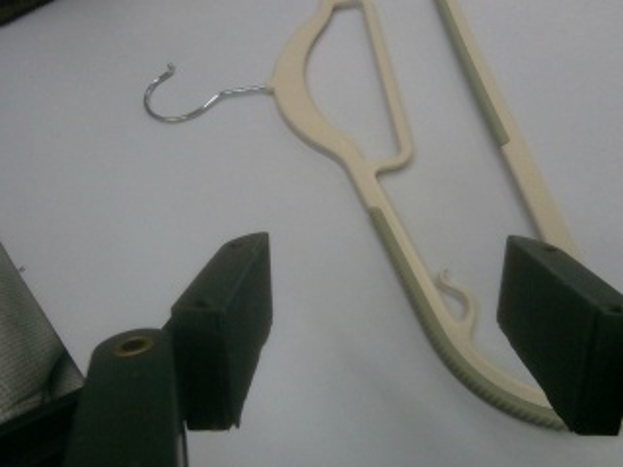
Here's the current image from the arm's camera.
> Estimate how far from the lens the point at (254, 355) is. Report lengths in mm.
86 millimetres.
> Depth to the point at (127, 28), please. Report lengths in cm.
31.6 centimetres.
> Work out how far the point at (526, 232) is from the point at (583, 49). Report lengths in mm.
141 millimetres.
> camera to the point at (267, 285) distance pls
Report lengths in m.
0.102 metres.
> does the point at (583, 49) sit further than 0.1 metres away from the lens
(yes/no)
Yes.
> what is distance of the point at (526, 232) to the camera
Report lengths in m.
0.188 metres.
